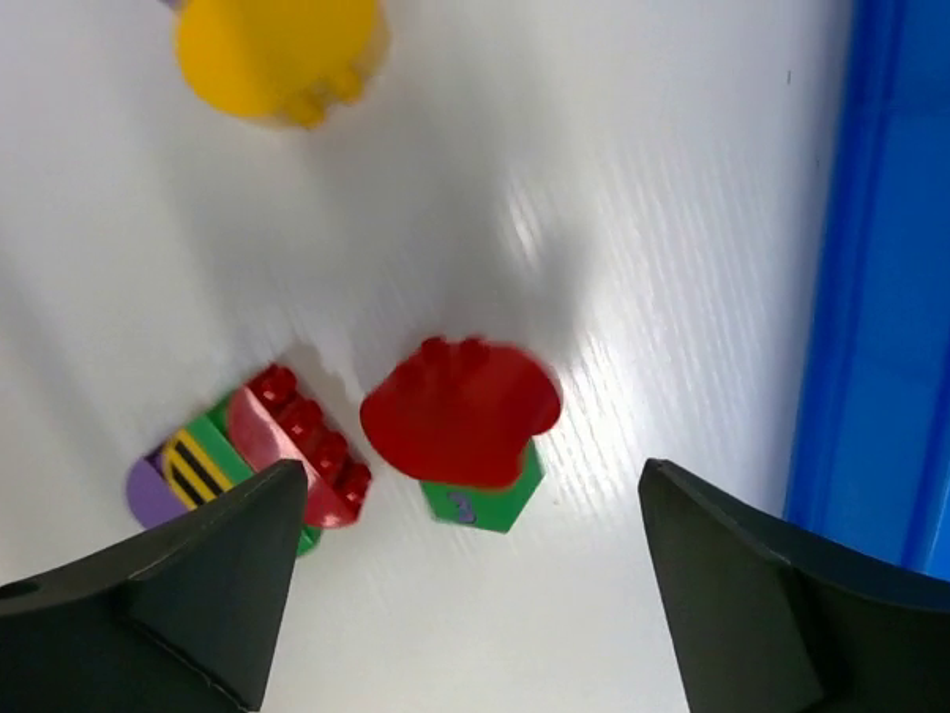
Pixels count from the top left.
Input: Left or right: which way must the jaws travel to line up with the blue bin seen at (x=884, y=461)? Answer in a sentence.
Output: With respect to the fingers, the blue bin seen at (x=884, y=461) is located on the right.
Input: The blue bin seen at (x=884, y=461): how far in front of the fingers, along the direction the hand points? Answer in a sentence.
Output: In the pointing direction, the distance still to close between the jaws and the blue bin seen at (x=884, y=461) is 1.1 inches.
